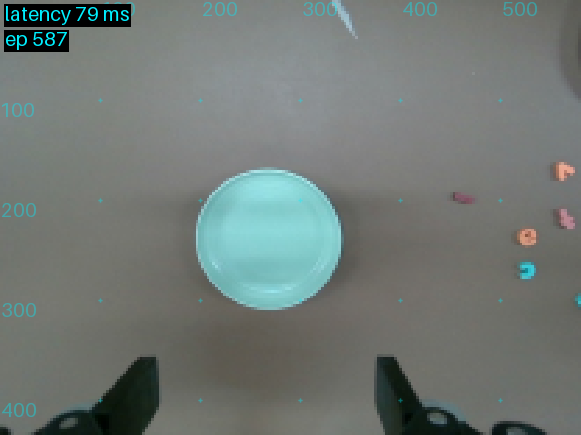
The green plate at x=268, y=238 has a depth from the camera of 52 centimeters.
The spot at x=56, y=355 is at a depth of 56 centimeters.
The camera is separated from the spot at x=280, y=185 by 50 centimeters.
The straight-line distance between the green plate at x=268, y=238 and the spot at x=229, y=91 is 20 centimeters.
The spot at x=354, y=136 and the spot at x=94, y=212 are 37 centimeters apart.
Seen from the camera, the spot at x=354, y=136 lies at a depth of 49 centimeters.
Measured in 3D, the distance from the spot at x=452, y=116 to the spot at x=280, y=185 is 25 centimeters.
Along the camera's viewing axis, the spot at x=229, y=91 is 48 centimeters out.
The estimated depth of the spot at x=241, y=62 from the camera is 47 centimeters.
